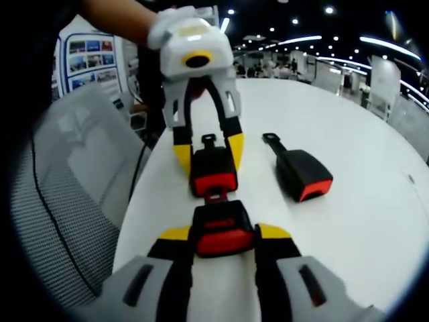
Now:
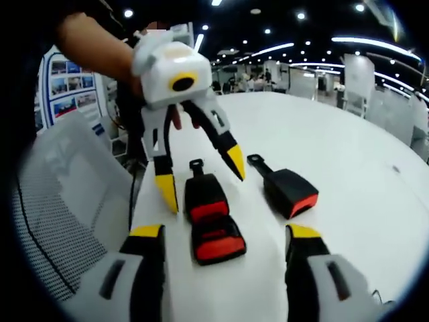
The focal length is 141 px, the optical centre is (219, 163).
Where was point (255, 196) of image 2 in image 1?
[266, 173]
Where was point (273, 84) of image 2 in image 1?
[299, 75]
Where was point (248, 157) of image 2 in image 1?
[264, 135]
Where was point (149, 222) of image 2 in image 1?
[153, 188]
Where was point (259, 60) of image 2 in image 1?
[285, 49]
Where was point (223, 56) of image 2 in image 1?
[249, 41]
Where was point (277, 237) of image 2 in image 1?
[283, 219]
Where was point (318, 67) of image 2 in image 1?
[345, 64]
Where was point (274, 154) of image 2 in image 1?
[291, 137]
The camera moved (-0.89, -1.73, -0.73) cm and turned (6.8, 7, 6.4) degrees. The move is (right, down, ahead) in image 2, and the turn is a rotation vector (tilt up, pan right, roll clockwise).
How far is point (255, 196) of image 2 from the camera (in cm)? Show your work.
Match in image 1: (266, 173)
Lens distortion: small
Without the rotation = (266, 173) rotated by (-6.8, -7, -6.4) degrees = (250, 185)
Disparity in y = 185 − 196 = -11 px
Pixels from centre = 185 − 163 = 22 px
Depth = (focal length × move down − pixels from centre × move ahead) ÷ disparity = (141 × (-1.73) − 22 × (-0.73)) ÷ (-11) = (-243.93 − (-16.06)) ÷ (-11) = -227.87 ÷ (-11) = 20.7 cm
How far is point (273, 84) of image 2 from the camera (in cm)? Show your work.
Match in image 1: (299, 75)
Lens distortion: too large to triangulate
Depth by eye ≈ 463.5 cm
